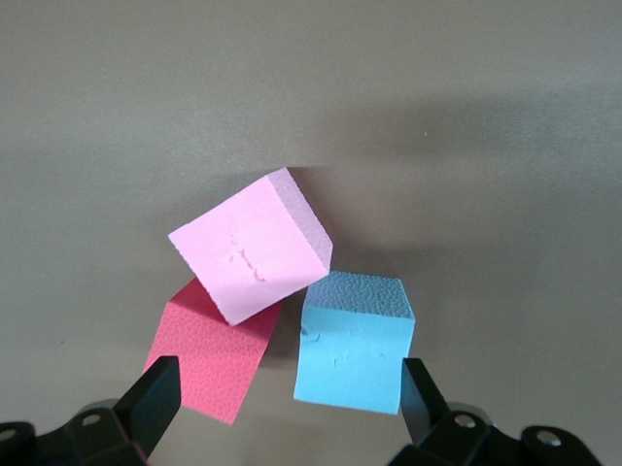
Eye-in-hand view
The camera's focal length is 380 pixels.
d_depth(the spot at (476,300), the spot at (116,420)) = 14.7 cm
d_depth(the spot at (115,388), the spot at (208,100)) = 5.8 cm
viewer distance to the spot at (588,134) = 22.3 cm
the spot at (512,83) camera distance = 21.9 cm
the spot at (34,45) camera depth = 23.4 cm
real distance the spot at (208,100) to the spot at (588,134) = 23.2 cm
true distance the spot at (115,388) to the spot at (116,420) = 22.2 cm
